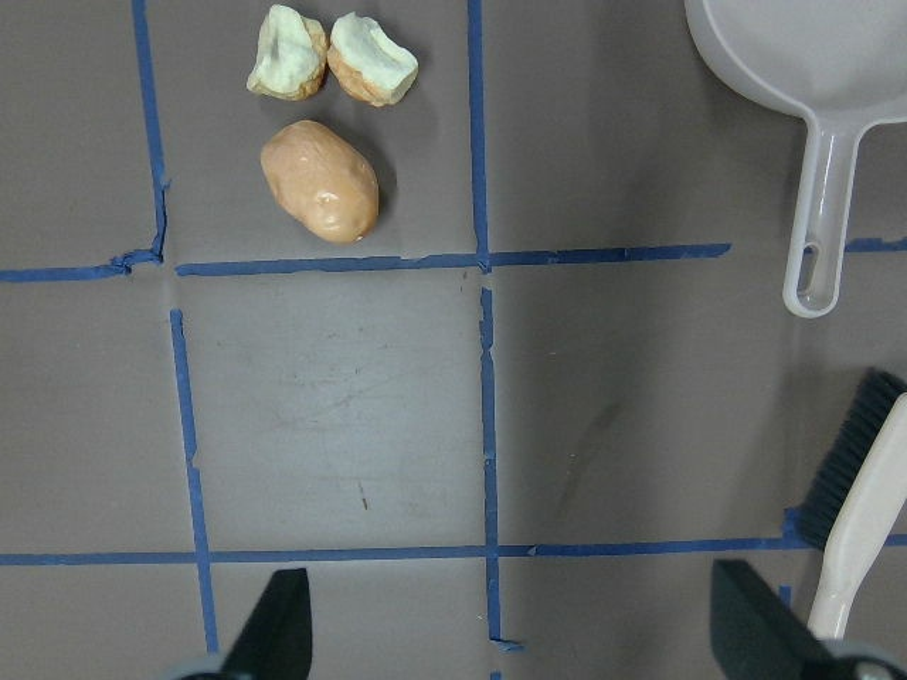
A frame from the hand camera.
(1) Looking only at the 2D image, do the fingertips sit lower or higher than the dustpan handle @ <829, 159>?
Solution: lower
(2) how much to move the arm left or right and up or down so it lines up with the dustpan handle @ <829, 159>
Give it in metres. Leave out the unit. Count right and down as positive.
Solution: (0.221, -0.144)
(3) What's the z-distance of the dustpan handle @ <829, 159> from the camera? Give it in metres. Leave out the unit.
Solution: 0.414
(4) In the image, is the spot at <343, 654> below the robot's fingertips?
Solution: yes
